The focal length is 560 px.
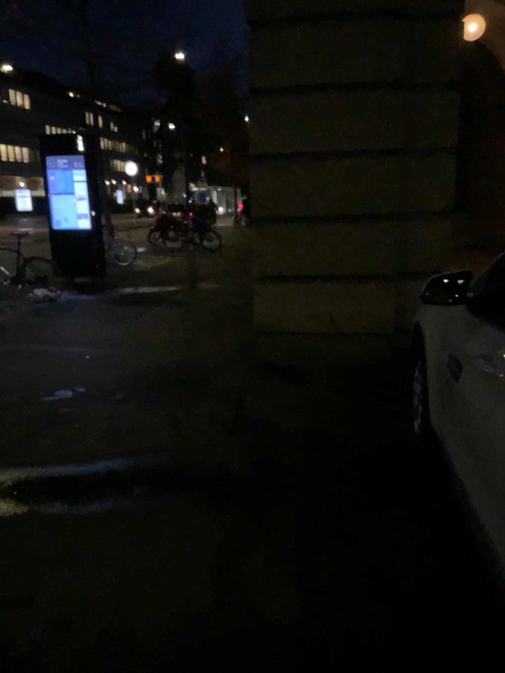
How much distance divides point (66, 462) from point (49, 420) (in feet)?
2.16

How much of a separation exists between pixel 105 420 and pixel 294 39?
10.6 feet

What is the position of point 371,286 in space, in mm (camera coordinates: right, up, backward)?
(1030, 367, -4863)

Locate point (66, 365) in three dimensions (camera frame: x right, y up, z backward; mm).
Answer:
(-1606, -314, -4879)

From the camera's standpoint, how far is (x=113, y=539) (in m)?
2.45

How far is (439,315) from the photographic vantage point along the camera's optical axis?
250cm

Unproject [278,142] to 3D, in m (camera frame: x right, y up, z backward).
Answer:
(0.22, 1.54, -4.63)

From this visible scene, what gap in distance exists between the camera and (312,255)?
4855 millimetres

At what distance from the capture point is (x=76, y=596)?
209cm

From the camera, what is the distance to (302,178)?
471 cm

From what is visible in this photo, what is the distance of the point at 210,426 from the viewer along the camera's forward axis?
372 cm

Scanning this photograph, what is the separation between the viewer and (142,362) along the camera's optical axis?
4.98 meters

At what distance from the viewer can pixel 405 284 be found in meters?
4.84

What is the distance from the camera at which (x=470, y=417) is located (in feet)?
6.56
